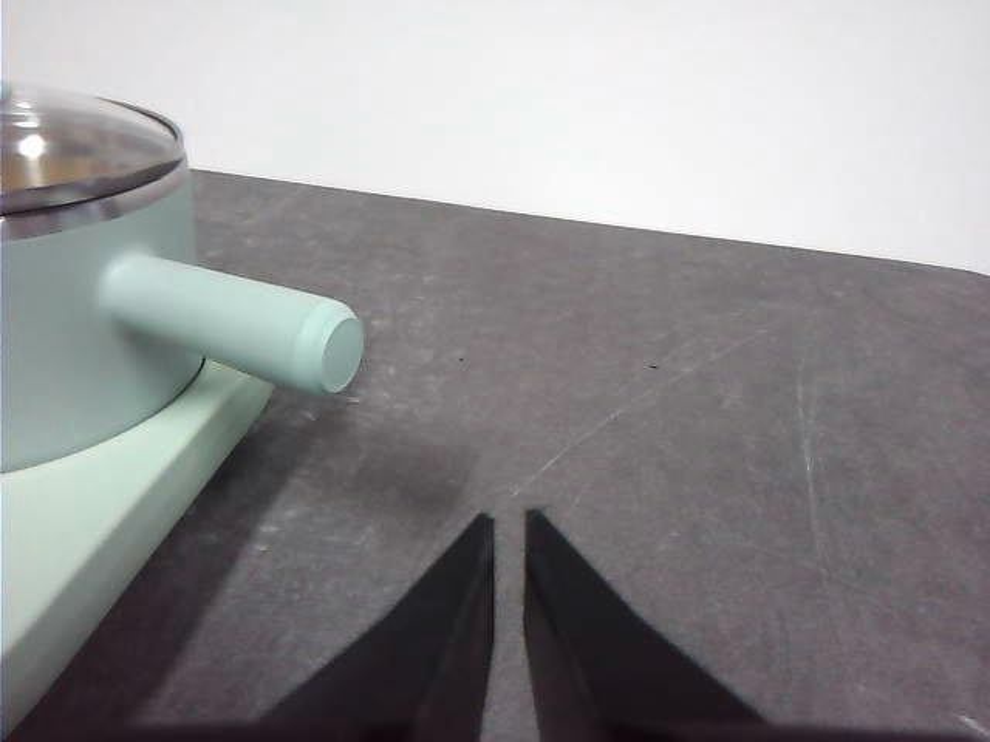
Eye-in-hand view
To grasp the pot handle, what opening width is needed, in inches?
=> Approximately 1.1 inches.
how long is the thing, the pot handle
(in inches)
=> Approximately 3.4 inches.
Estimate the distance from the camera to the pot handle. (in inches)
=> Approximately 8.5 inches.
